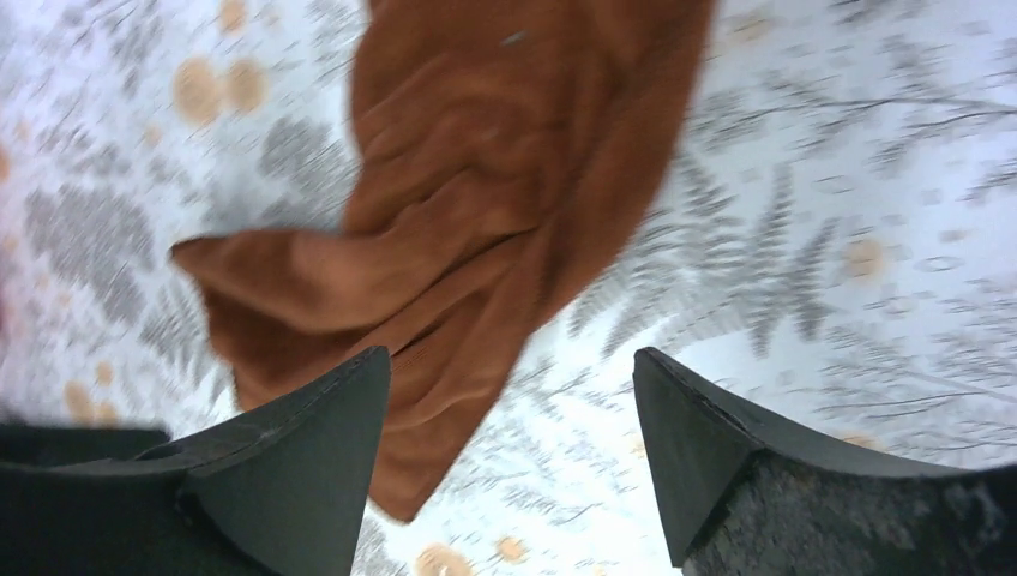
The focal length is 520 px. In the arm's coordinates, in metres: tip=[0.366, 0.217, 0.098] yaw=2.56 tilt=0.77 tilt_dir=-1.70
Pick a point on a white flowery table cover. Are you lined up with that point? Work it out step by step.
White flowery table cover: at (813, 275)
Going straight down, the gripper lands at: (595, 291)
Gap right in the picture: about 0.086 m
Gap up in the picture: about 0.013 m
Picture right, in the arm's axes = (cos(yaw), sin(yaw)) = (cos(2.56), sin(2.56)) = (-0.836, 0.549)
Picture up, in the arm's axes = (-sin(yaw), cos(yaw)) = (-0.549, -0.836)
Move = gap right * picture right + gap up * picture up = 0.086 * (-0.836, 0.549) + 0.013 * (-0.549, -0.836) = (-0.079, 0.036) m
Target = tip + move = (0.366, 0.217) + (-0.079, 0.036) = (0.287, 0.253) m
Distance to move = sqrt((-0.079)^2 + 0.036^2) = 0.087 m
Lined up (within 0.02 m)? 0.087 >= 0.02, so no
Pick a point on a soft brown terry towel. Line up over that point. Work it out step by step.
Soft brown terry towel: at (521, 95)
Going straight down, the gripper lands at: (595, 291)
Gap right in the picture: about -0.030 m
Gap up in the picture: about 0.083 m
Picture right, in the arm's axes = (cos(yaw), sin(yaw)) = (cos(2.56), sin(2.56)) = (-0.836, 0.549)
Picture up, in the arm's axes = (-sin(yaw), cos(yaw)) = (-0.549, -0.836)
Move = gap right * picture right + gap up * picture up = -0.030 * (-0.836, 0.549) + 0.083 * (-0.549, -0.836) = (-0.020, -0.086) m
Target = tip + move = (0.366, 0.217) + (-0.020, -0.086) = (0.346, 0.131) m
Distance to move = sqrt((-0.020)^2 + (-0.086)^2) = 0.088 m
Lined up before moving (within 0.02 m)? 0.088 >= 0.02, so no
